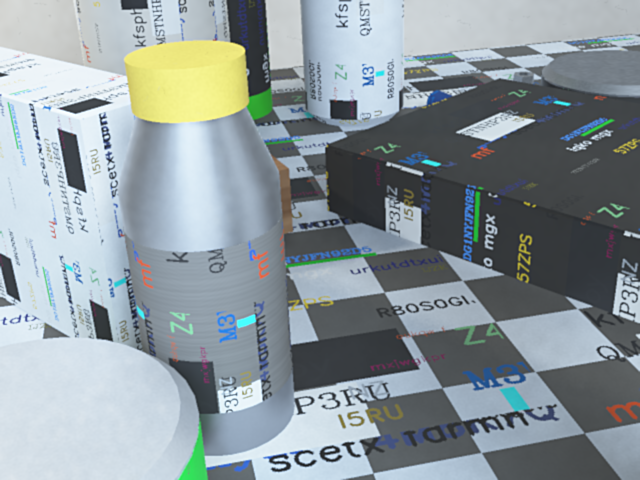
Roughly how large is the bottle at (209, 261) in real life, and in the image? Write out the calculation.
Actual size ≈ 11.4 cm
Edges: (177, 42), (238, 452)
Size in the image = √((238 − 177)² + (452 − 42)²) = 415 px
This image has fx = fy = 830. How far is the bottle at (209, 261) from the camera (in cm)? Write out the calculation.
Distance from the camera = focal length × actual size ÷ size in the image = 830 × 11.4 ÷ 415 = 22.8 cm
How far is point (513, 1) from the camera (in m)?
0.903
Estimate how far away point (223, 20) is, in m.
0.419
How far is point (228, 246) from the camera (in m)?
0.210
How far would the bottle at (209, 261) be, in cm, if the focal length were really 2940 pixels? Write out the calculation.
Distance from the camera = focal length × actual size ÷ size in the image = 2940 × 11.4 ÷ 415 = 80.8 cm
